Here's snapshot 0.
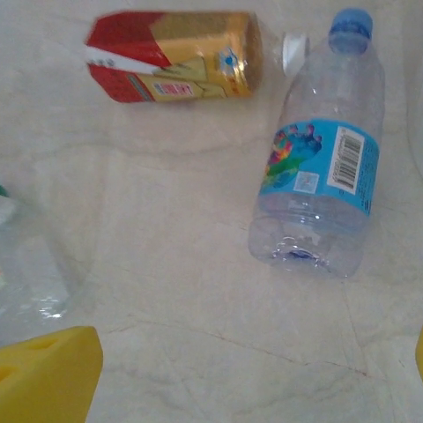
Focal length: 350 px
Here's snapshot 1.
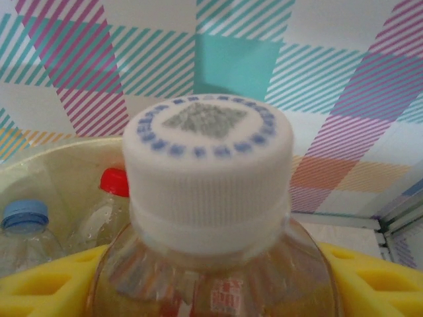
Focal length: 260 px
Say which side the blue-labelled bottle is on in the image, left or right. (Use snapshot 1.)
left
